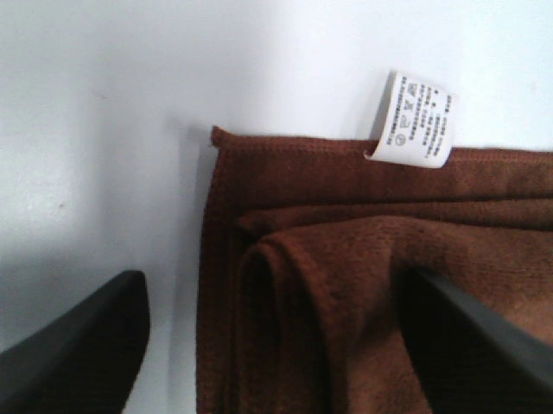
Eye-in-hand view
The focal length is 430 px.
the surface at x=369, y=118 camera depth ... 150 mm
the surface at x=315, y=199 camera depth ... 144 mm
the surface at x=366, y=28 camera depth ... 146 mm
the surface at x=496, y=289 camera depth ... 122 mm
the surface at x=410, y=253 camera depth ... 118 mm
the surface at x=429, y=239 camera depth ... 122 mm
